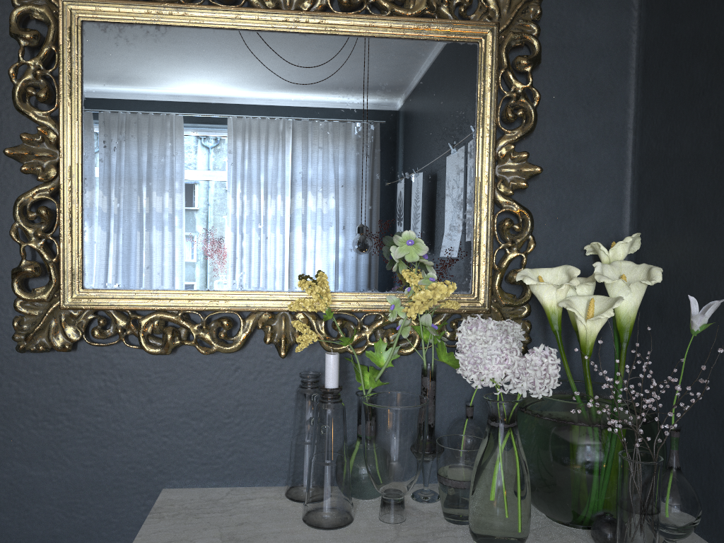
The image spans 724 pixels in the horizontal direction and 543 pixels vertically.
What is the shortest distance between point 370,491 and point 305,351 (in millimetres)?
308

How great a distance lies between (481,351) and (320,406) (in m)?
0.35

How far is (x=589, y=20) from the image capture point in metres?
1.34

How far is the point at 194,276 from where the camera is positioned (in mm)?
1261

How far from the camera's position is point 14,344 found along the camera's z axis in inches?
49.3

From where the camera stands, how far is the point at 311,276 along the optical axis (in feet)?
4.22

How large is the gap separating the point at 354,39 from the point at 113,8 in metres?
0.47

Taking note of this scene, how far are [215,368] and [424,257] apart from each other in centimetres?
49

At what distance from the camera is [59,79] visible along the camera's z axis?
47.3 inches

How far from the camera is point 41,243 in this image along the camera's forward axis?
1211 mm

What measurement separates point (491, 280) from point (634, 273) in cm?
28

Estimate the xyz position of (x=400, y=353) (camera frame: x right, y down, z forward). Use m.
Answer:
(0.08, 0.15, 1.30)

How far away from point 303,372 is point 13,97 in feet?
2.53

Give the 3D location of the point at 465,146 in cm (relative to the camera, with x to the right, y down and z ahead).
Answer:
(22, -28, 130)

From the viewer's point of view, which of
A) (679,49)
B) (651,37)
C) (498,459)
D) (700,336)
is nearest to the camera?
(498,459)

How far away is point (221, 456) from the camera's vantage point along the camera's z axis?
1306 mm

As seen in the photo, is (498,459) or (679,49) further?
(679,49)

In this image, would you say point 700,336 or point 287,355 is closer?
point 700,336

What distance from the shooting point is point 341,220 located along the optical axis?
129 centimetres

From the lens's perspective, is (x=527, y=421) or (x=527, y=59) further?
(x=527, y=59)

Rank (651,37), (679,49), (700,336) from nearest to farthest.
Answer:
(700,336) < (679,49) < (651,37)

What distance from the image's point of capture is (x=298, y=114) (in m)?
1.26

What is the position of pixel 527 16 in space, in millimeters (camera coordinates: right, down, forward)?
(344, -549, 1300)
